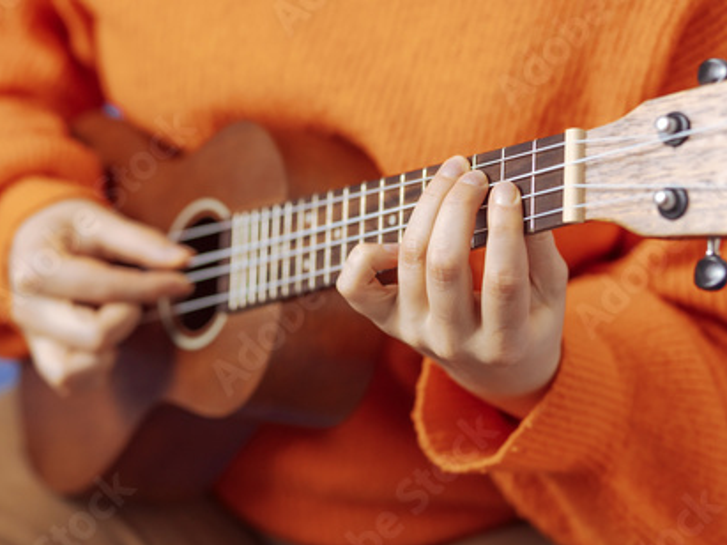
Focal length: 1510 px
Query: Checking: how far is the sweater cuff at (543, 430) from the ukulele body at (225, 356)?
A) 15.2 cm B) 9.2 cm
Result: A) 15.2 cm
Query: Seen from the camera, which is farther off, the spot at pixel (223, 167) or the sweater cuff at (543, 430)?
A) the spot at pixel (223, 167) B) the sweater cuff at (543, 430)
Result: A) the spot at pixel (223, 167)
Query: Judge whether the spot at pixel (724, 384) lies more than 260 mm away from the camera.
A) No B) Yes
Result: B) Yes
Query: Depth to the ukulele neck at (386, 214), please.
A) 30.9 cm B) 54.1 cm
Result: B) 54.1 cm
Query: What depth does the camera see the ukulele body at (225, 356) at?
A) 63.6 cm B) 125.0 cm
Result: A) 63.6 cm
